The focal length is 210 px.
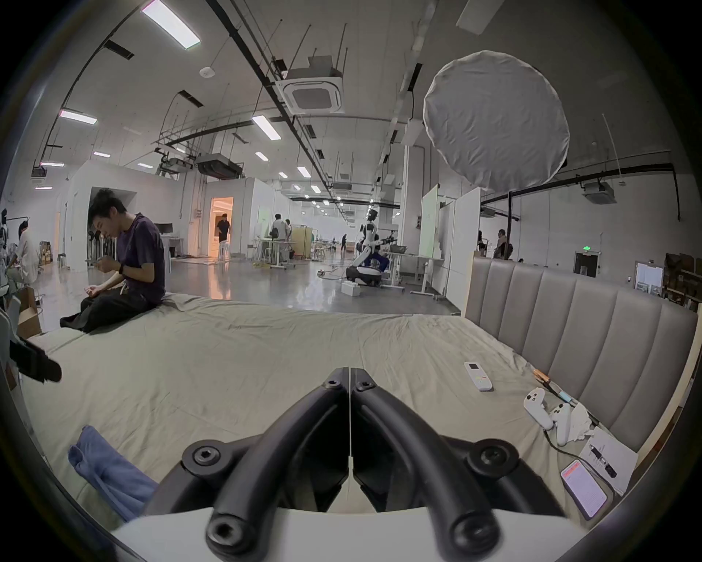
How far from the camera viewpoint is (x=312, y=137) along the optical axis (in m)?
5.98

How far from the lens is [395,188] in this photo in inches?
264.98

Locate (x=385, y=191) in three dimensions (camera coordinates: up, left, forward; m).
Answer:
(3.123, -1.205, 6.771)

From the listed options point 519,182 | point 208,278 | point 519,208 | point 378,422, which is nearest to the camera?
point 378,422

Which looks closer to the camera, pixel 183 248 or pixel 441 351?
pixel 441 351

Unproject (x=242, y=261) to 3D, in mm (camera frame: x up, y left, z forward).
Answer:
(644, 3515, 6109)

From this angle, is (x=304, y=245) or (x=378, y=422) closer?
(x=378, y=422)

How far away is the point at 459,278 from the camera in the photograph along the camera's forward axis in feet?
9.43

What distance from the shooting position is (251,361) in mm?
532

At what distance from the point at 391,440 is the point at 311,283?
409.9 cm

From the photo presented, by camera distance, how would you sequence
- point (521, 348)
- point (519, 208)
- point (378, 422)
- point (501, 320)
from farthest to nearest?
1. point (519, 208)
2. point (501, 320)
3. point (521, 348)
4. point (378, 422)

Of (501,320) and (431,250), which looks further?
(431,250)

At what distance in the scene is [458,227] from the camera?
9.843 ft

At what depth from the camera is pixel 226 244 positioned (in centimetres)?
603.9

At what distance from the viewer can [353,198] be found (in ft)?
22.94

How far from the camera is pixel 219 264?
5395 mm

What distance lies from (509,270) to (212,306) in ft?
4.58

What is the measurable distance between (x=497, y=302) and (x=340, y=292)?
2.89 metres

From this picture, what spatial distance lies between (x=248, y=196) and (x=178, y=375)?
7389mm

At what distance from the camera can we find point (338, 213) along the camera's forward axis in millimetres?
6928

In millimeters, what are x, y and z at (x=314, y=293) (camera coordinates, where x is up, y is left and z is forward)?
(-206, 599, 3344)

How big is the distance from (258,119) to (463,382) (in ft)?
16.79

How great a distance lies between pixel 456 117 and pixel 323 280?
3965 mm
